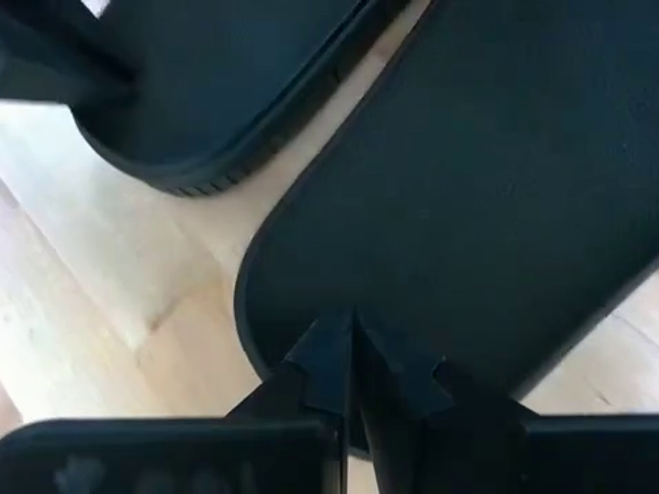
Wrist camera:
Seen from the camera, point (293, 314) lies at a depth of 0.13 m.
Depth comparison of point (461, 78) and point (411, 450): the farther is point (461, 78).
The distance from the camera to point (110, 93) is 0.14 m.
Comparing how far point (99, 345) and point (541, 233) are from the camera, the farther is point (99, 345).
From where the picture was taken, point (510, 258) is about 0.12 m away.
